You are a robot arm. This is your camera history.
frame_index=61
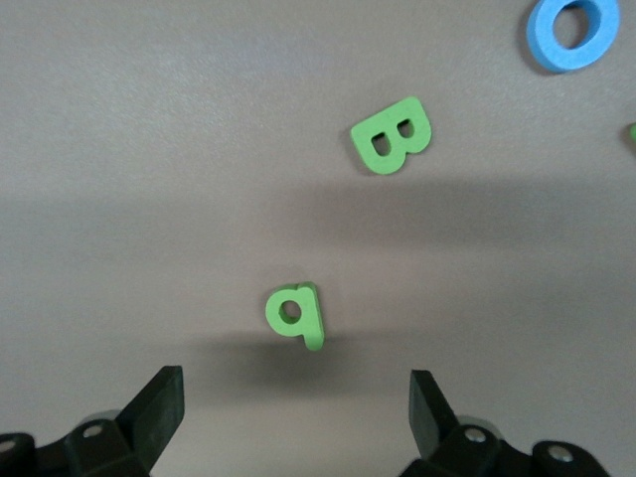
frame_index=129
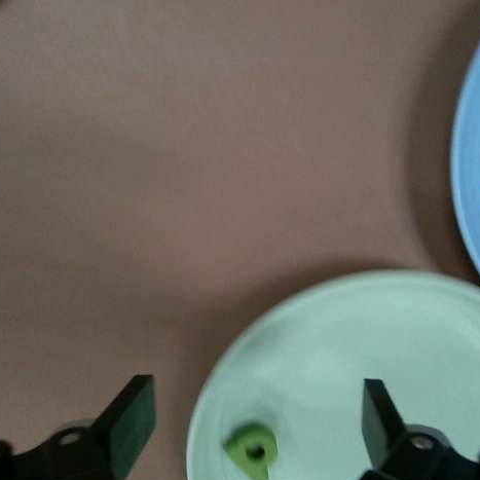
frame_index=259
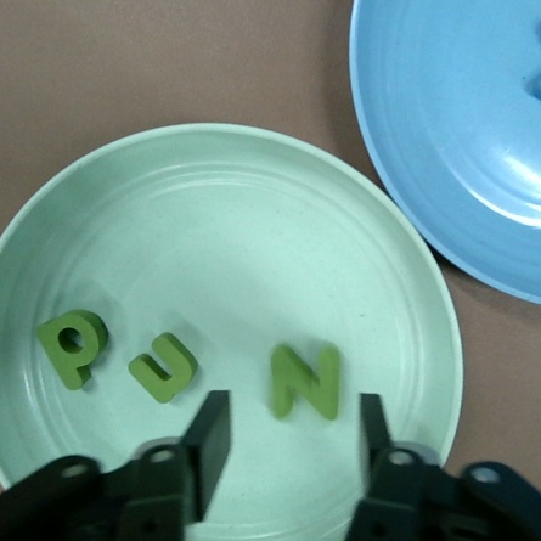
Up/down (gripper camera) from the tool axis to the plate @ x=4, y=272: Up
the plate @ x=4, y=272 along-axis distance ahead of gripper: 26 millimeters
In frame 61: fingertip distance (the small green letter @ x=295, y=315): 36 millimeters
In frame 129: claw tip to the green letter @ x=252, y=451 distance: 66 millimeters
